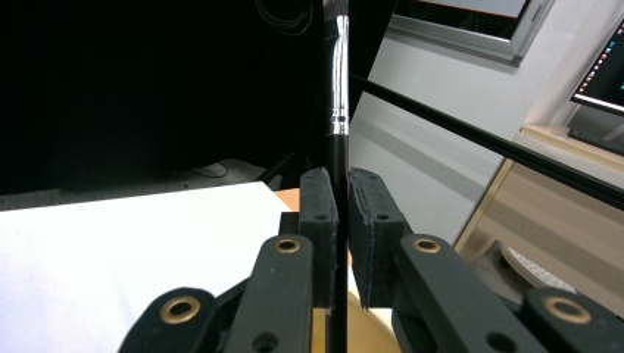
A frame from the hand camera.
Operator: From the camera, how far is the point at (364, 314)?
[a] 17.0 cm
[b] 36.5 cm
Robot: [a] 17.0 cm
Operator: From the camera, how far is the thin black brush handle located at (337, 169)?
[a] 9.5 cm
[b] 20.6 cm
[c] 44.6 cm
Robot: [a] 9.5 cm
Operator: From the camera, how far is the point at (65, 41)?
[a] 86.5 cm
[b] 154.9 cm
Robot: [a] 86.5 cm
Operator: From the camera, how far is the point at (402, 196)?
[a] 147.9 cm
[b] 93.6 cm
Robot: [a] 147.9 cm
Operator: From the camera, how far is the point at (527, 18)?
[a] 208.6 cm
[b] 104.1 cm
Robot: [b] 104.1 cm
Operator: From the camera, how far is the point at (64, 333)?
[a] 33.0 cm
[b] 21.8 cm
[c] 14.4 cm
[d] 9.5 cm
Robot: [b] 21.8 cm
